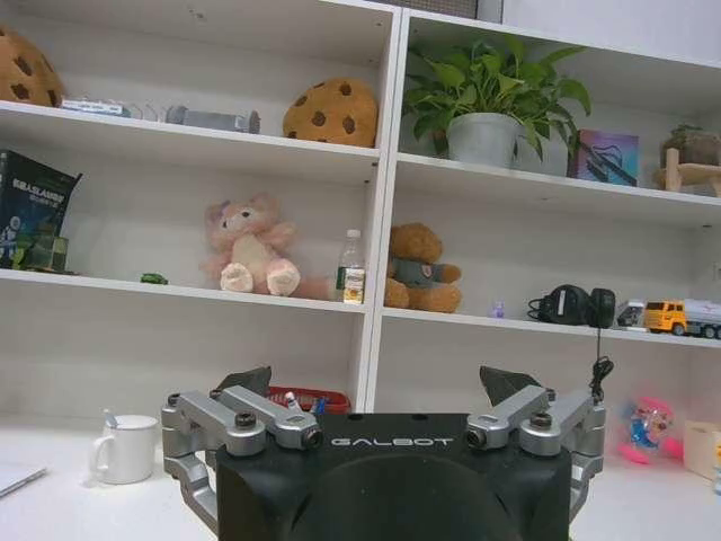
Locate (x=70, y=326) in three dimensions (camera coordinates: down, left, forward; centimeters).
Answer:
(13.2, 72.0, 109.9)

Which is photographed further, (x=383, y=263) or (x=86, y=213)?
(x=86, y=213)

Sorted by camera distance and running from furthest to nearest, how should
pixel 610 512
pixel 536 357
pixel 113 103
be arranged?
pixel 536 357 > pixel 113 103 > pixel 610 512

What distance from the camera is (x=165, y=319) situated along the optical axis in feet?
3.689

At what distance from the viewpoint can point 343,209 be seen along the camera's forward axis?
1198 mm

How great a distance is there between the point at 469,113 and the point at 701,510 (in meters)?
0.966

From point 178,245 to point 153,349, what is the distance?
0.903ft

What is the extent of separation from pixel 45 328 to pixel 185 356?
13.84 inches

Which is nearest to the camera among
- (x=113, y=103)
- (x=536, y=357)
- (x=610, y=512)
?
(x=610, y=512)

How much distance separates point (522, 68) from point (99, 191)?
1083mm

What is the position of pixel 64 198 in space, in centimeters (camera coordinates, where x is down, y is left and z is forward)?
(-19.1, 73.9, 110.6)

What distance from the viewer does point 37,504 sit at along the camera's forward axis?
654mm

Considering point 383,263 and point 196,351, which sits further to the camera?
point 196,351

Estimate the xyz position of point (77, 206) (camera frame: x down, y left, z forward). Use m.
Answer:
(-0.173, 0.718, 1.122)

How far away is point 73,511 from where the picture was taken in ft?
2.104

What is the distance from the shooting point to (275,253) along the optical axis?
107.4 centimetres

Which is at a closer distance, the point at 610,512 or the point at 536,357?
the point at 610,512

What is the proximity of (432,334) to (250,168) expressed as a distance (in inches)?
25.56

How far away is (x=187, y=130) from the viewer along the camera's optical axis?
0.929 m

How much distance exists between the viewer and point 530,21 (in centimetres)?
126.6

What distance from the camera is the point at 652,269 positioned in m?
1.293

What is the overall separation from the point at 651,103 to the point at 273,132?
1085 mm

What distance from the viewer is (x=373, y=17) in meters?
1.010
